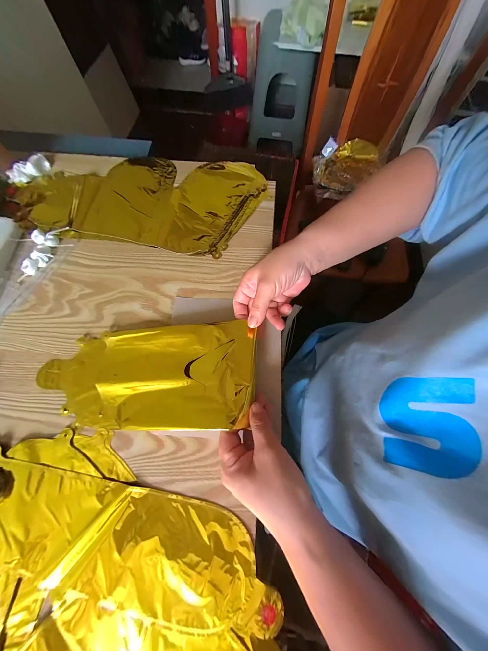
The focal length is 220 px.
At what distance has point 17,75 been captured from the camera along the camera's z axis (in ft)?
3.12

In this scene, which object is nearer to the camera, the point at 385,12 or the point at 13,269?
the point at 13,269

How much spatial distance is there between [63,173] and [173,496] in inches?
23.68

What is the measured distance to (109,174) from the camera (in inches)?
16.37

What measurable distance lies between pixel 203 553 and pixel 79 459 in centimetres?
18.4

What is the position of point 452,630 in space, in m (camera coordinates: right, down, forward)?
(0.152, 0.223, 0.158)

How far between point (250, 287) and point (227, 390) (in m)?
0.13

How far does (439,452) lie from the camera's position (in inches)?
6.34

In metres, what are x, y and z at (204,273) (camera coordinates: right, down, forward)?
(-0.064, -0.084, 0.353)

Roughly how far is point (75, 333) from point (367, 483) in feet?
1.34

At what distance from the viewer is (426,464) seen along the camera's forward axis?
0.16 metres

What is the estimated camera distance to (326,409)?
315mm

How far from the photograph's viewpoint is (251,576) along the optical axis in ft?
0.76

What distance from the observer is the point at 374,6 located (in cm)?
119.2

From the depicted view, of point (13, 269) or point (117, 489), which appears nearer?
point (117, 489)

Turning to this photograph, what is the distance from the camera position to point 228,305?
0.33 m

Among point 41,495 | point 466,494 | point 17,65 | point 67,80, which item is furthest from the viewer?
point 67,80

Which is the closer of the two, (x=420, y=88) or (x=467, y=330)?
(x=467, y=330)

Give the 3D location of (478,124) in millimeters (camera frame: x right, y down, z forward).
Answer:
(231, -197, 213)

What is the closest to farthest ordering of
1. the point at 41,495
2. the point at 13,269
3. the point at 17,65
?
the point at 41,495
the point at 13,269
the point at 17,65

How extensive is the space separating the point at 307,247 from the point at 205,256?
180mm

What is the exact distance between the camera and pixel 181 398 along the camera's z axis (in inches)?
10.51

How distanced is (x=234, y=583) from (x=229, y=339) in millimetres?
261
